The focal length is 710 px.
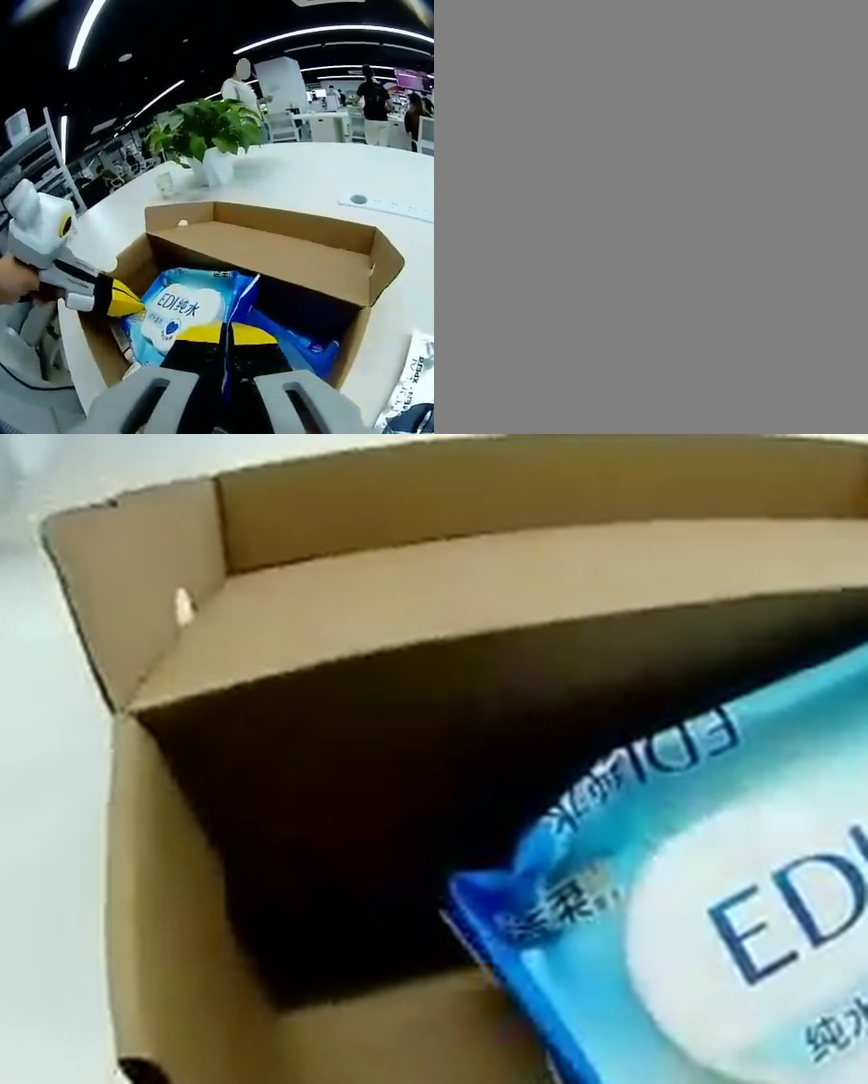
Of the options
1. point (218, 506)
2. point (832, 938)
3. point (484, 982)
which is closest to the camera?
point (832, 938)

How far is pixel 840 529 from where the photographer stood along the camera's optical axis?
23.8 cm

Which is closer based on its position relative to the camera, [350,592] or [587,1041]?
[587,1041]

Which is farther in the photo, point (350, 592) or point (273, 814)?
point (350, 592)

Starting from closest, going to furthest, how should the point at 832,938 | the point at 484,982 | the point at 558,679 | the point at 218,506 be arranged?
the point at 832,938, the point at 558,679, the point at 484,982, the point at 218,506

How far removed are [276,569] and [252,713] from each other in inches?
5.61

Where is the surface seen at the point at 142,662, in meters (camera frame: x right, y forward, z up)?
(-0.062, 0.139, 0.020)

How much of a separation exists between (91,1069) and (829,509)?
361 mm

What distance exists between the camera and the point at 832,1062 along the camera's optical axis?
0.100m

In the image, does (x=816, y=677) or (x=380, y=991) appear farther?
(x=380, y=991)

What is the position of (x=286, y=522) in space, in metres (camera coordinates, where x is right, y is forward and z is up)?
(-0.058, 0.252, 0.087)

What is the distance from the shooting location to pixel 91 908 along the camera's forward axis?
0.662ft

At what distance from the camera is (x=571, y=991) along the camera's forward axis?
0.400 feet

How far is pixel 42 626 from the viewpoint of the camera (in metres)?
0.290

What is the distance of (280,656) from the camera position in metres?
0.133

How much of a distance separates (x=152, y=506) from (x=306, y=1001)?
134 mm

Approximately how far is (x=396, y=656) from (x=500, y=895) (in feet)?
0.157

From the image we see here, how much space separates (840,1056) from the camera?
0.329ft

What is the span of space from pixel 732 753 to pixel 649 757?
17 mm

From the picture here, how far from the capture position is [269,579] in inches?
9.06

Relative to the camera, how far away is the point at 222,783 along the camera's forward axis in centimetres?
13.5

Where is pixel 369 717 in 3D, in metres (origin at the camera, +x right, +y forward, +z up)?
(-0.012, 0.133, 0.008)

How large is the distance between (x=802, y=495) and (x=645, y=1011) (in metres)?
0.263
